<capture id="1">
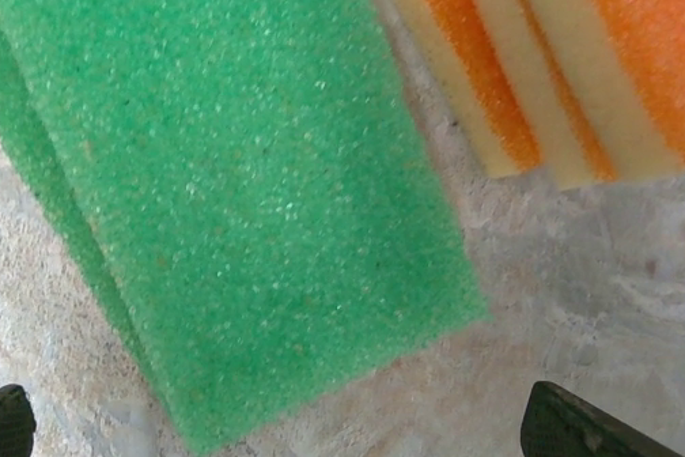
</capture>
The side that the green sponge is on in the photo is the left.
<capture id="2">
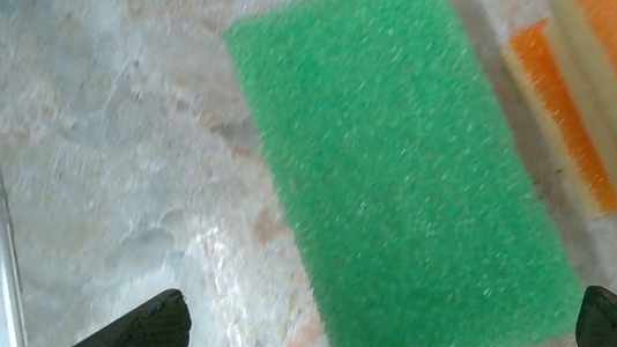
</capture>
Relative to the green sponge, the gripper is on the left.
